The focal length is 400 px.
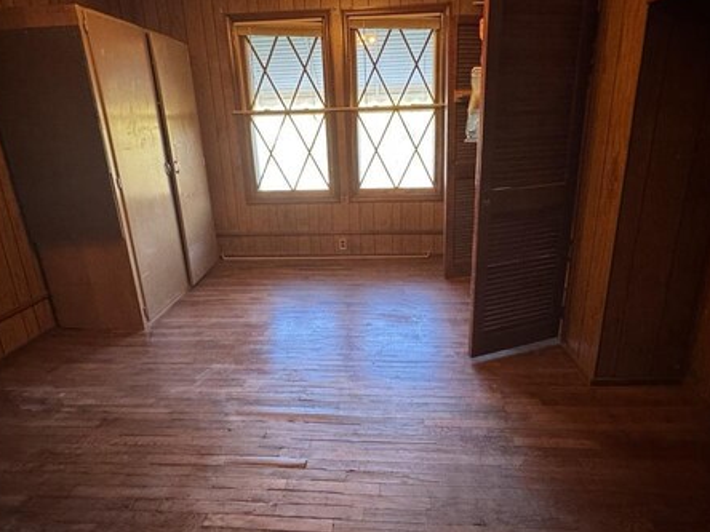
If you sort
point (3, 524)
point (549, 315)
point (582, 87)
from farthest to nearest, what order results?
point (549, 315)
point (582, 87)
point (3, 524)

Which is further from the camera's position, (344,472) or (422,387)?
(422,387)

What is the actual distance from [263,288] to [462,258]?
162 centimetres

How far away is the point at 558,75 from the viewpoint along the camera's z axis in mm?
1771

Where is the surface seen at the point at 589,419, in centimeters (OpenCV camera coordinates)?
(99, 64, 171)

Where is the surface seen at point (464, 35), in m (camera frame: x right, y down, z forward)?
(0.78, -1.64, 2.72)

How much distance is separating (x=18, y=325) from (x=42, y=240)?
0.52 metres

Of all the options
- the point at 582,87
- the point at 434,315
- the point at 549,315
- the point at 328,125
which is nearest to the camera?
the point at 582,87

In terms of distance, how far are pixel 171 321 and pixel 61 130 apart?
1312 millimetres

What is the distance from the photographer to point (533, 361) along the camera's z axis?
2.11 meters

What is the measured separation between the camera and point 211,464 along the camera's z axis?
1.60 meters

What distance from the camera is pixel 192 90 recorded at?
128 inches

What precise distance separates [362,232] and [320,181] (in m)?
0.60

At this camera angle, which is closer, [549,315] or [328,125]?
[549,315]

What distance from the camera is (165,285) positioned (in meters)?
2.86

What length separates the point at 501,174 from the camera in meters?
1.85

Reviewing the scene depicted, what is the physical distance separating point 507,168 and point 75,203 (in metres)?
2.44

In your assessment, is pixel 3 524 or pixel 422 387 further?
pixel 422 387

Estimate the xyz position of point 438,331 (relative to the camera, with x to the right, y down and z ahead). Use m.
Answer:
(0.51, 0.39, 2.44)

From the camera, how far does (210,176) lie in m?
3.59

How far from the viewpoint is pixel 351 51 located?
10.5ft

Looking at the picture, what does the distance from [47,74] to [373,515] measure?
2654 mm

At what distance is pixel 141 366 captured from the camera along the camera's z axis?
88.2 inches
